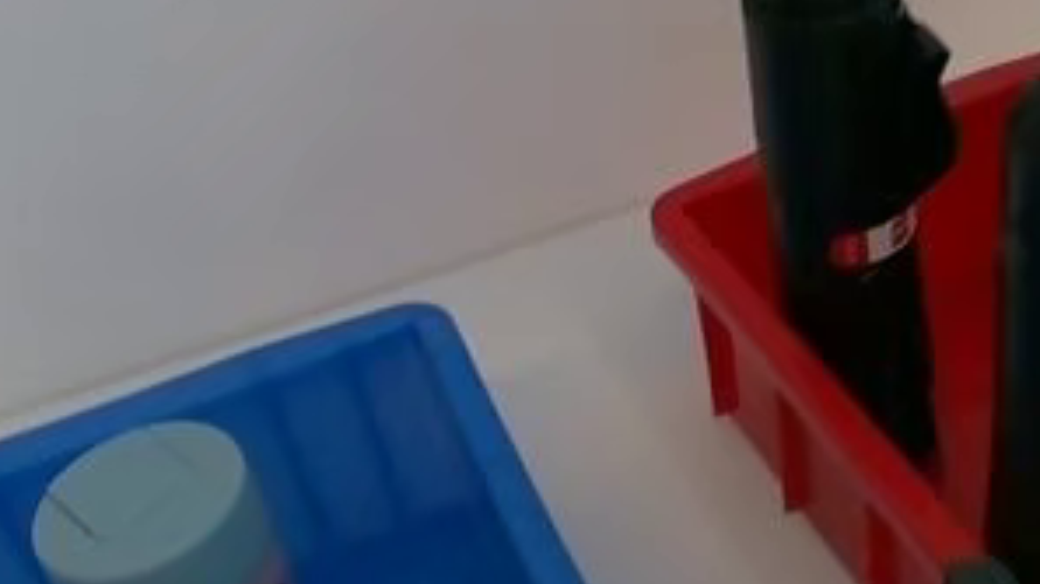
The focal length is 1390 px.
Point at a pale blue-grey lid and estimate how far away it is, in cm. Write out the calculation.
Pixel: (152, 526)
Endpoints: (46, 573), (254, 490)
Apparent size = √((254 - 46)² + (573 - 490)²) = 224 px
True size ≈ 4.6 cm
Depth = focal length × true size / apparent size = 1390 × 4.6 / 224 = 28.5 cm
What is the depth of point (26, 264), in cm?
44.9
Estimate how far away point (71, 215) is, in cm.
44.6
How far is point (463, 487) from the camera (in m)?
0.398
